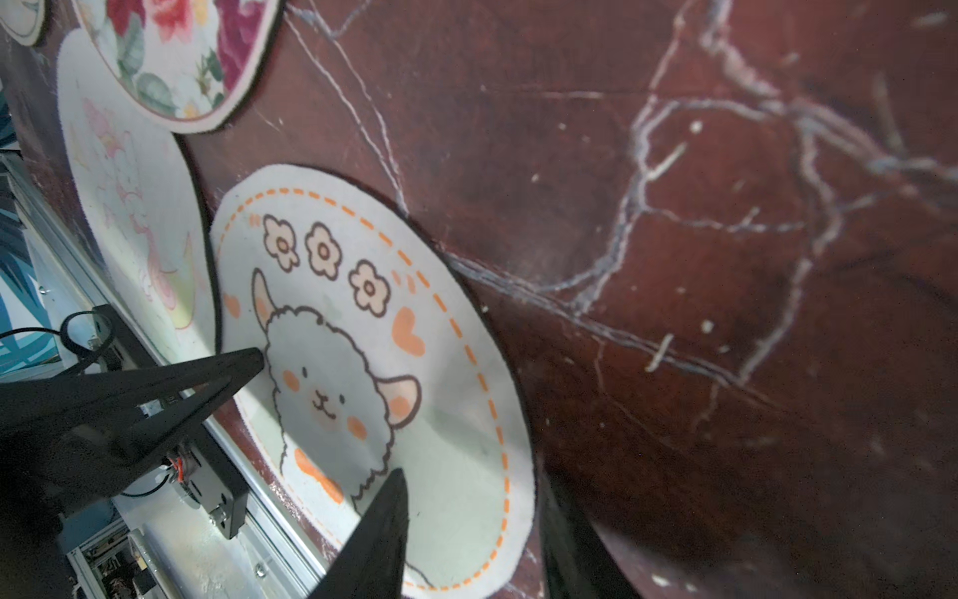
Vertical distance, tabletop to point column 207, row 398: 24 mm
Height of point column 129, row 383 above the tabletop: 46 mm
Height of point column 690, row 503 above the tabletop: 0 mm
